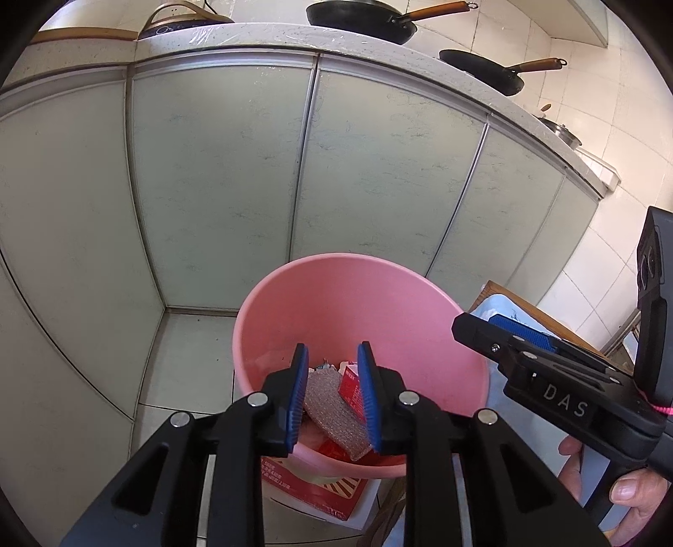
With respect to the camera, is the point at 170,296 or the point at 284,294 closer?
the point at 284,294

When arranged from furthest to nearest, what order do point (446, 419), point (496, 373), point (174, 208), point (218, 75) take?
point (174, 208) → point (218, 75) → point (496, 373) → point (446, 419)

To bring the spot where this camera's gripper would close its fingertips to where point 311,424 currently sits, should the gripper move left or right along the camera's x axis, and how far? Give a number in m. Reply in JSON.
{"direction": "left", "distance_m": 0.028}

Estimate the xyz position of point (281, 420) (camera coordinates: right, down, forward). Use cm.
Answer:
(-1.7, 4.3, 7.4)

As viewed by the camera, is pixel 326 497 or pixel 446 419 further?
pixel 326 497

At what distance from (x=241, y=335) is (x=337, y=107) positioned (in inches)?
17.25

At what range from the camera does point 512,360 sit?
96 mm

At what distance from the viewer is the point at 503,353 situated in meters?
0.110

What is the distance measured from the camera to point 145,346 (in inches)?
21.23

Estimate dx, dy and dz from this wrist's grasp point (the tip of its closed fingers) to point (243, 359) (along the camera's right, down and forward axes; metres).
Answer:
(-0.063, 0.017, 0.038)

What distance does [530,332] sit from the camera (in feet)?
0.465

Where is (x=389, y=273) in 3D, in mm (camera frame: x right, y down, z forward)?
(62, -14, 289)

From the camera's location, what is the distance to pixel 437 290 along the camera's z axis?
0.267 m

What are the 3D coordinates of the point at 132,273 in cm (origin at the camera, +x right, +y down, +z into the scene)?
(-46.9, -2.8, 46.9)

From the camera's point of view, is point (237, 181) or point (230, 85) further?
point (237, 181)

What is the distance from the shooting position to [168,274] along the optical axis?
59.6 centimetres

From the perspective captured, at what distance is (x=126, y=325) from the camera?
44.9 cm

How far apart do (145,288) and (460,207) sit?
0.838m

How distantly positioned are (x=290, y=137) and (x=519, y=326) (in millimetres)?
473

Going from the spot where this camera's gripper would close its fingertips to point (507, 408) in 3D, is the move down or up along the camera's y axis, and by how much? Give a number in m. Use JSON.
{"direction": "down", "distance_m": 0.074}

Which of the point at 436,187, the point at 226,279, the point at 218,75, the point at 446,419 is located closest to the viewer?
the point at 446,419

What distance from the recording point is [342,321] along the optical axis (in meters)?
0.332

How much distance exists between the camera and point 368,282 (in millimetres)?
299

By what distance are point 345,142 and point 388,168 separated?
0.109 m

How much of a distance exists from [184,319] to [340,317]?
599 mm

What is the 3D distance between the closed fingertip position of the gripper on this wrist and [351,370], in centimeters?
19.5

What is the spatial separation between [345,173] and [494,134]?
1.249 ft
